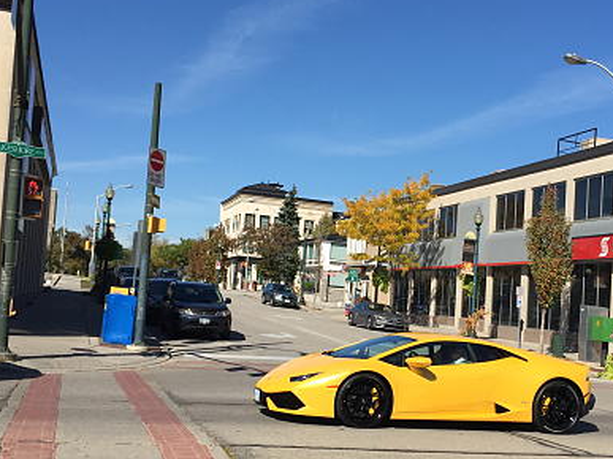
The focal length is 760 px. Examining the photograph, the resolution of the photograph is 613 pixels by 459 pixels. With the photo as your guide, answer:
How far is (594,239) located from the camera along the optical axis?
29.9 meters

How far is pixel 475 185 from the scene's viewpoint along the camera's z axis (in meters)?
41.1

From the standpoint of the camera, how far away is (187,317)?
22767 mm

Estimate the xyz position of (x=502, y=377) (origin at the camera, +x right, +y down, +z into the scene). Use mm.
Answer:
(2569, 1940, 9739)

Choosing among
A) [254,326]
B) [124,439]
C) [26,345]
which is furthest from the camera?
[254,326]

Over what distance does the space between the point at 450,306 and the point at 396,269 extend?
746cm

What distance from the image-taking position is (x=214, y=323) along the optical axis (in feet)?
75.9

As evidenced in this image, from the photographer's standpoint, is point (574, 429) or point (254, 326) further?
point (254, 326)

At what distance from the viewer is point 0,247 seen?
1872 centimetres

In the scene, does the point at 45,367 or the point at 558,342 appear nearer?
the point at 45,367

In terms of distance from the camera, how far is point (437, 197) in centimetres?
4582

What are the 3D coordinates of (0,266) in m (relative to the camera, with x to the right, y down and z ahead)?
(-6.25, 0.78, 16.20)

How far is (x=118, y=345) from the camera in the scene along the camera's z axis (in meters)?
18.8

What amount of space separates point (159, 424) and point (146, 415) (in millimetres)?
732

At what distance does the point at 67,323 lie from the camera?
2429 centimetres

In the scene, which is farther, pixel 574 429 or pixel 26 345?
pixel 26 345

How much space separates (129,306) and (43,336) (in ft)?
8.66

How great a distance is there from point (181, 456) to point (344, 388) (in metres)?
2.56

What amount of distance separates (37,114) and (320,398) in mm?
22812

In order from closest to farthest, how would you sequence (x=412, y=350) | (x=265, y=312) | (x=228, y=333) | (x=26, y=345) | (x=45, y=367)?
1. (x=412, y=350)
2. (x=45, y=367)
3. (x=26, y=345)
4. (x=228, y=333)
5. (x=265, y=312)

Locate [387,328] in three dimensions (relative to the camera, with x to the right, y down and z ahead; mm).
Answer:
(3895, 4773, 36336)

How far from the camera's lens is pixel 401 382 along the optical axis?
31.0 ft

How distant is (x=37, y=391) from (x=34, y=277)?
2867 cm
